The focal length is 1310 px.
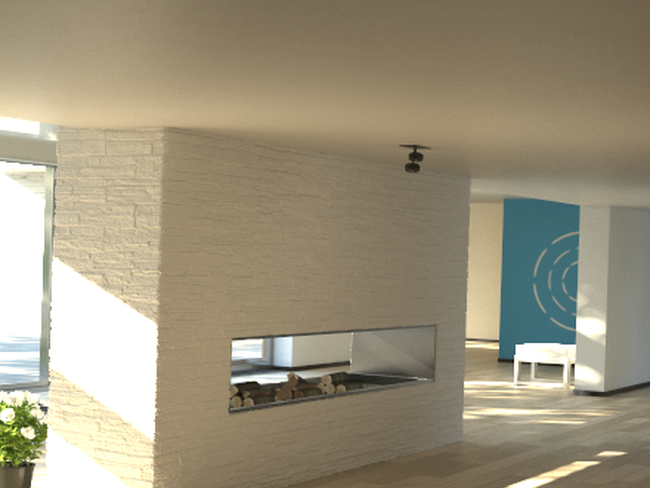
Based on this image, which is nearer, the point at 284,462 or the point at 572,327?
the point at 284,462

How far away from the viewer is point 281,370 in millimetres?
15187

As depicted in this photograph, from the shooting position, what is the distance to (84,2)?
10.9ft

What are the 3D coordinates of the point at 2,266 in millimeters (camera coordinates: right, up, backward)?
(-2758, -197, -11291)

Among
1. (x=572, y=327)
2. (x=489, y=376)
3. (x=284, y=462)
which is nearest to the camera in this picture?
(x=284, y=462)

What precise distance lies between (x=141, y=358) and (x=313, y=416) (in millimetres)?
1605

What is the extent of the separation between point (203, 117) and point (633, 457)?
459 cm

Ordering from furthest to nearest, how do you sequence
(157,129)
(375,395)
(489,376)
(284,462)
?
(489,376) > (375,395) > (284,462) > (157,129)

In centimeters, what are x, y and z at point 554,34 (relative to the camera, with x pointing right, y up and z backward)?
(62, 57, -354)

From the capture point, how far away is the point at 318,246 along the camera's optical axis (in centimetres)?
784

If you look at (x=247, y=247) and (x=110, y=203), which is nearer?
(x=110, y=203)

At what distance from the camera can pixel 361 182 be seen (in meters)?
8.28

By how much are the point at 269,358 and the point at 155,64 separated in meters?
11.0

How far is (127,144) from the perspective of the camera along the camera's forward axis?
663 centimetres

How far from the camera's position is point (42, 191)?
38.4 ft

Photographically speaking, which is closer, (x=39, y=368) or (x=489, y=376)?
(x=39, y=368)

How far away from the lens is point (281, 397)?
8135mm

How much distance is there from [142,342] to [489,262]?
616 inches

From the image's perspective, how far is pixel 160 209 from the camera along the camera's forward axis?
652 centimetres

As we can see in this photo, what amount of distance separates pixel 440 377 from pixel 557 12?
633 cm

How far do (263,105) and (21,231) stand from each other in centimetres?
649

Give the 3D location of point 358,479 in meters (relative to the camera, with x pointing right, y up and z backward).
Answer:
(0.20, -1.42, -7.87)

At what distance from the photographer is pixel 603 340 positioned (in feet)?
43.6
